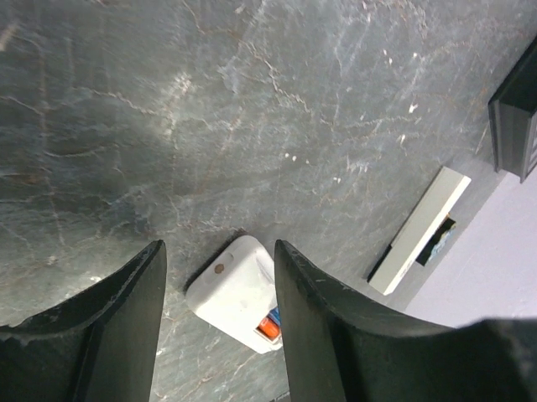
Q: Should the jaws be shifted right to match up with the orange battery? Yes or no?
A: yes
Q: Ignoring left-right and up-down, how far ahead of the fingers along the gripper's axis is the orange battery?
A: Still 0.008m.
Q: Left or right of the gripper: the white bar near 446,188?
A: Right.
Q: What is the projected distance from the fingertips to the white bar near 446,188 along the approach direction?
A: About 0.160m, forward only.
